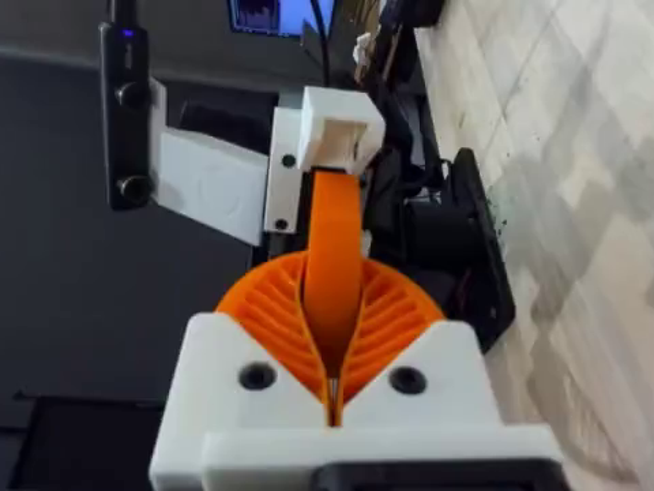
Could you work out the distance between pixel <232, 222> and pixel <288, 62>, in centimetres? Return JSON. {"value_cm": 363.9}
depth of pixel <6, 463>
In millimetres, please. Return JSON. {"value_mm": 1904}
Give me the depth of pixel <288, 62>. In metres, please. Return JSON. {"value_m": 3.698}
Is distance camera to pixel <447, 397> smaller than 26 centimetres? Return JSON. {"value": true}
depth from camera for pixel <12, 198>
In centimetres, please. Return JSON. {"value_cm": 276.1}
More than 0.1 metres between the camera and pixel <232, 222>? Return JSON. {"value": true}
